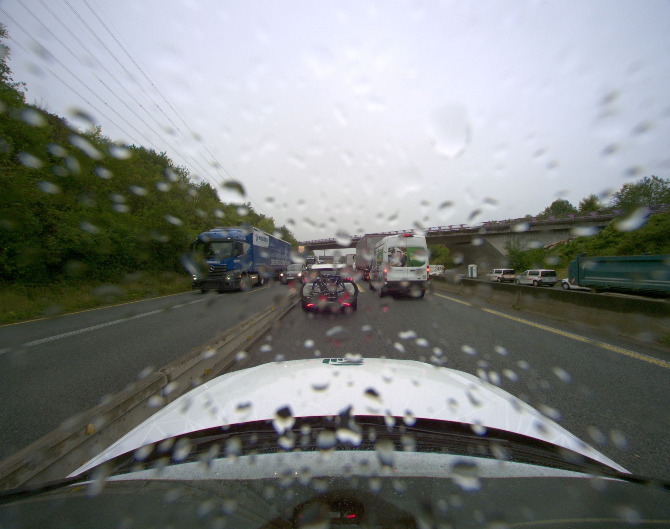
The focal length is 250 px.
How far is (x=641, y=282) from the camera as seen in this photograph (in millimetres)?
7834

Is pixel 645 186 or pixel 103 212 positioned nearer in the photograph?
pixel 103 212

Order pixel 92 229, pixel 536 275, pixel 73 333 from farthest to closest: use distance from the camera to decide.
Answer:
pixel 536 275
pixel 92 229
pixel 73 333

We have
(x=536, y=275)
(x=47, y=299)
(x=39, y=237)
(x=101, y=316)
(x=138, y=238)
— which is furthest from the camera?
(x=536, y=275)

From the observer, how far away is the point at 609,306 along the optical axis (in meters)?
5.69

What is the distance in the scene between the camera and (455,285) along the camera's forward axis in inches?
520

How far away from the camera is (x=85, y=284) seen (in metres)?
12.5

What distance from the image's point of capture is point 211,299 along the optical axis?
37.2 feet

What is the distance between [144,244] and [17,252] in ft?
22.8

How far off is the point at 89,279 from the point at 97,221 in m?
3.58

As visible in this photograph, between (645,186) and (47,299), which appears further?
(645,186)

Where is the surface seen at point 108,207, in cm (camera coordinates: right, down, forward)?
(-1433, -339, 1555)

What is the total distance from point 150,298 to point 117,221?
7234mm

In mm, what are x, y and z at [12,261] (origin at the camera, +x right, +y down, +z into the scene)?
(-12917, -45, 9907)

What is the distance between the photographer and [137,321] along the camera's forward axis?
6.89 m

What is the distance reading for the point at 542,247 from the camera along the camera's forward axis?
38.7 meters

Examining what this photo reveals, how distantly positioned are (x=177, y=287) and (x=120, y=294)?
9.85 feet

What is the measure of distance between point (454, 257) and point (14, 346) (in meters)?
69.2

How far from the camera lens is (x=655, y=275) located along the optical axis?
24.6 feet

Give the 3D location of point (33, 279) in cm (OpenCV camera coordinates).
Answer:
(-1301, 69, 1066)

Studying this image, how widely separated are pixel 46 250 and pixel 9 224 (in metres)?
1.48

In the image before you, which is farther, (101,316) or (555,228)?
(555,228)

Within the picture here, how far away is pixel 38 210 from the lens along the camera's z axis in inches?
469
